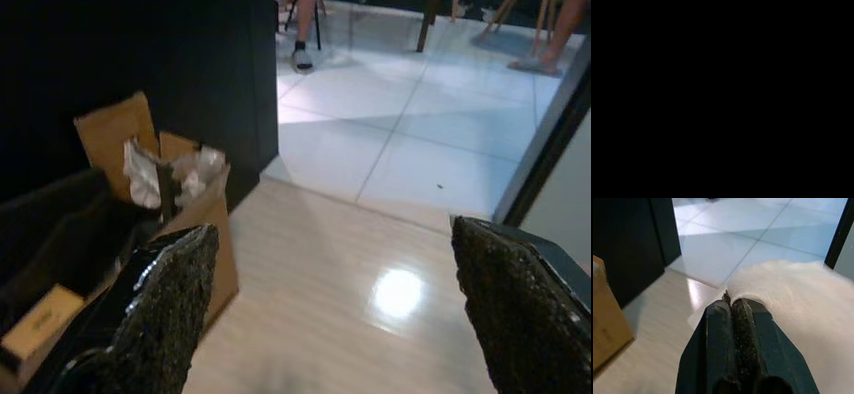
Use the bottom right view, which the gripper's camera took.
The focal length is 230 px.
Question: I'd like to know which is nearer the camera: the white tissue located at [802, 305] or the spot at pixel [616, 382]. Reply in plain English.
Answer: Looking at the white tissue located at [802, 305] and the spot at pixel [616, 382], what sits nearer the lens is the white tissue located at [802, 305].

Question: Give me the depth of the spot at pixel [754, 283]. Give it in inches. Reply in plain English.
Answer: The spot at pixel [754, 283] is at a depth of 3.9in.

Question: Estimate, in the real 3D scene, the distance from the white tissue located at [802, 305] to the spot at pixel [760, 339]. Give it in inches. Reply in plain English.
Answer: The white tissue located at [802, 305] and the spot at pixel [760, 339] are 2.0in apart.

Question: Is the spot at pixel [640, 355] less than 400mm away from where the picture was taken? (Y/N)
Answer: N.

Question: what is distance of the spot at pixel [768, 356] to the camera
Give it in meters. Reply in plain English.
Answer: The spot at pixel [768, 356] lies at roughly 0.064m from the camera.

